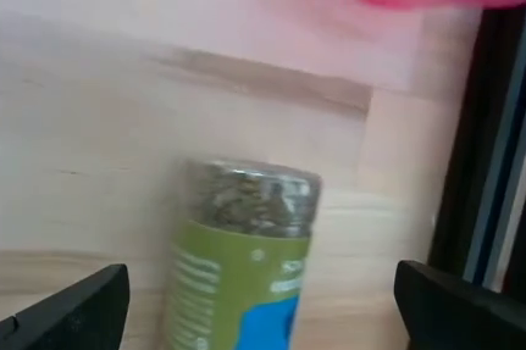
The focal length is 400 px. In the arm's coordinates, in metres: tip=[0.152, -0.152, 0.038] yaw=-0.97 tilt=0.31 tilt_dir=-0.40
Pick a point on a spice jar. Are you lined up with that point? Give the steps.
Spice jar: pixel (237, 293)
Where the gripper would land: (260, 271)
Error right in the image ~ -0.008 m
Error up in the image ~ -0.006 m
Image right, in the arm's axes = (cos(yaw), sin(yaw)) = (cos(-0.97), sin(-0.97)) = (0.565, -0.825)
Image up, in the arm's axes = (-sin(yaw), cos(yaw)) = (0.825, 0.565)
Move = error right * image right + error up * image up = -0.008 * (0.565, -0.825) + (-0.006) * (0.825, 0.565) = (-0.009, 0.003) m
New position = tip + move = (0.152, -0.152) + (-0.009, 0.003) = (0.143, -0.149) m
Length of the move = sqrt((-0.009)**2 + 0.003**2) = 0.009 m
Lined up (within 0.02 m)? 0.009 < 0.02, so yes
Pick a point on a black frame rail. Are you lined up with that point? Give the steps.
Black frame rail: pixel (505, 183)
Where the gripper would land: (260, 271)
Error right in the image ~ 0.121 m
Error up in the image ~ 0.020 m
Image right, in the arm's axes = (cos(yaw), sin(yaw)) = (cos(-0.97), sin(-0.97)) = (0.565, -0.825)
Image up, in the arm's axes = (-sin(yaw), cos(yaw)) = (0.825, 0.565)
Move = error right * image right + error up * image up = 0.121 * (0.565, -0.825) + 0.020 * (0.825, 0.565) = (0.085, -0.089) m
New position = tip + move = (0.152, -0.152) + (0.085, -0.089) = (0.237, -0.241) m
Length of the move = sqrt(0.085**2 + (-0.089)**2) = 0.123 m
Lined up (within 0.02 m)? 0.123 >= 0.02, so no
